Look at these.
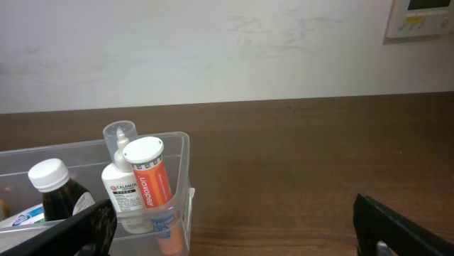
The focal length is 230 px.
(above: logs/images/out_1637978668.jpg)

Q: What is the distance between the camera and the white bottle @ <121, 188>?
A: 23.9 cm
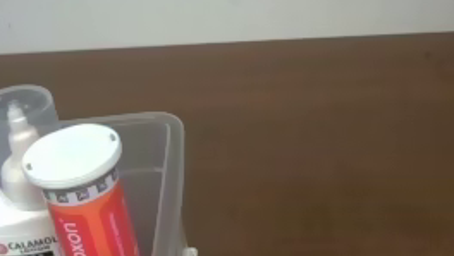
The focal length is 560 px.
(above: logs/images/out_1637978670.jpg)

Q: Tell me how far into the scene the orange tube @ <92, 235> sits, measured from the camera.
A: 21.0 cm
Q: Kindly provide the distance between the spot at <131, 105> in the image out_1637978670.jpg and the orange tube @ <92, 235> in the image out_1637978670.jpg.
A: 33.0 cm
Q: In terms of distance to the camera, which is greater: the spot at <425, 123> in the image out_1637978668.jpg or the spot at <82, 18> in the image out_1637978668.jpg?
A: The spot at <82, 18> in the image out_1637978668.jpg
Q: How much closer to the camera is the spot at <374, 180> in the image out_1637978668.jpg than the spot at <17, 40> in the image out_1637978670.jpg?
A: 32.3 cm
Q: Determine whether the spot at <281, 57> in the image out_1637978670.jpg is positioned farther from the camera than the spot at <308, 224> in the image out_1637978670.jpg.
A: Yep
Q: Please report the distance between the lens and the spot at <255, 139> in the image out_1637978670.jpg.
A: 45.8 cm
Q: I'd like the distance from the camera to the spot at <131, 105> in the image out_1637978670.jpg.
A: 53.2 cm
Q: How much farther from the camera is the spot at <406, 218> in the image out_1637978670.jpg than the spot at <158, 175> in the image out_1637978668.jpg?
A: 15.2 cm
